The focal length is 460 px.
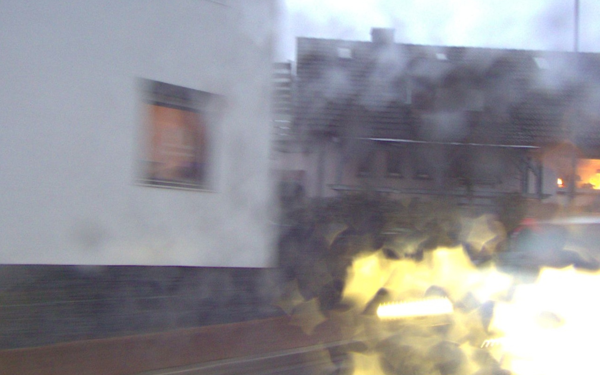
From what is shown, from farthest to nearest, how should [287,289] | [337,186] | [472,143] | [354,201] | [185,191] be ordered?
1. [337,186]
2. [472,143]
3. [354,201]
4. [287,289]
5. [185,191]

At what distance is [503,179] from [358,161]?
5.32 meters

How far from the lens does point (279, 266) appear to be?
681 cm

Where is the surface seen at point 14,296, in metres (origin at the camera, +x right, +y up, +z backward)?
(-3.10, -1.13, -4.93)

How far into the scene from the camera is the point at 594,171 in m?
20.7

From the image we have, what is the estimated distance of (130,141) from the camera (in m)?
5.72

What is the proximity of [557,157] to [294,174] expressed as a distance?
9.74 meters

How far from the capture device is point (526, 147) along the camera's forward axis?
50.1 feet

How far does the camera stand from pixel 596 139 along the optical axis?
16861 mm

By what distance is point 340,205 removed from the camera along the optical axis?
1211 cm

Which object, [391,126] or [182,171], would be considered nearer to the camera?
[182,171]

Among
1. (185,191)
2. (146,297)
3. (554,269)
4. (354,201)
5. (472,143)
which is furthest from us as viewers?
(472,143)

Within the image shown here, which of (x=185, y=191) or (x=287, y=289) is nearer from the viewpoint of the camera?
(x=185, y=191)

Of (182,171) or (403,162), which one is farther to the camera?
(403,162)

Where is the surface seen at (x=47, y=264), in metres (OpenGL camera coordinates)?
(-2.83, -0.83, -5.12)

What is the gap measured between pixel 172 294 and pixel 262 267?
1345 mm

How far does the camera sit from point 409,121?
16.8 metres

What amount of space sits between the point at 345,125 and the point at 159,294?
458 inches

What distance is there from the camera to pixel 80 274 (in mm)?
5311

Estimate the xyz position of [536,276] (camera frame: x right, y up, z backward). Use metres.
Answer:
(2.16, -0.78, -4.16)

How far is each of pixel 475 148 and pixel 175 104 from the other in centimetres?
1107

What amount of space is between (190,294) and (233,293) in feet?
2.03

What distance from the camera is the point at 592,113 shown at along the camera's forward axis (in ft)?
57.8
